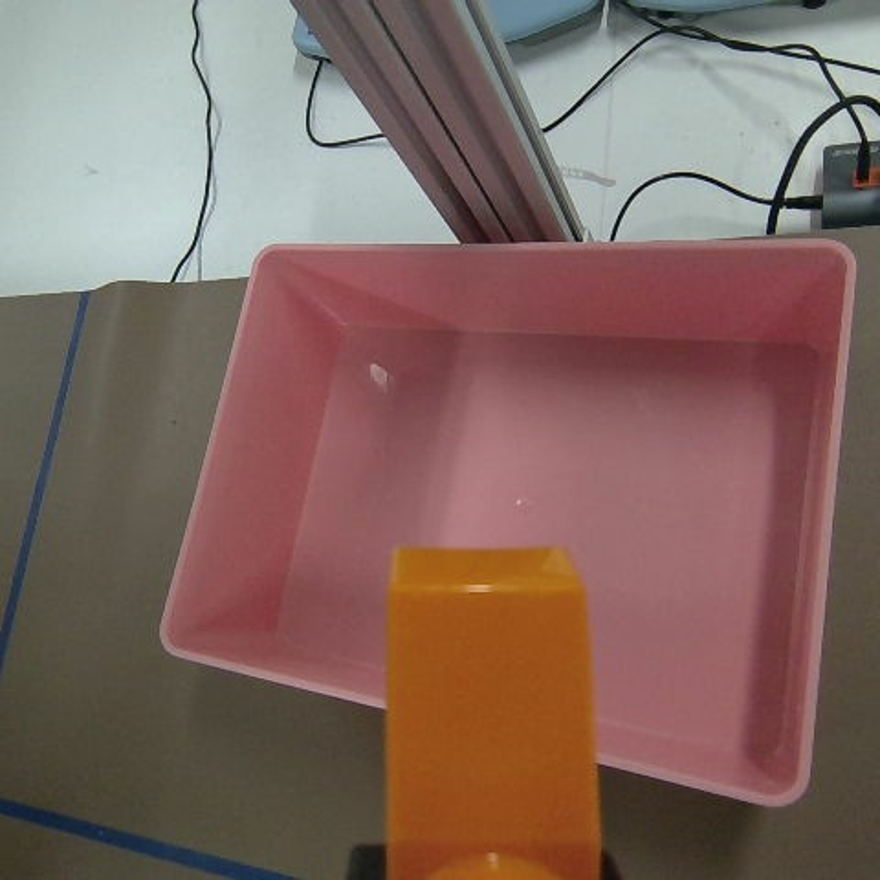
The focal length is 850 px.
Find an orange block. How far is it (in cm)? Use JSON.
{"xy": [490, 714], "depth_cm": 11.7}
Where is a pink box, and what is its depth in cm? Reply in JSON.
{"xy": [627, 404], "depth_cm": 49.6}
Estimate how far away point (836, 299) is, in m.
0.388
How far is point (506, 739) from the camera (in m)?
0.116
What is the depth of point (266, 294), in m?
0.514
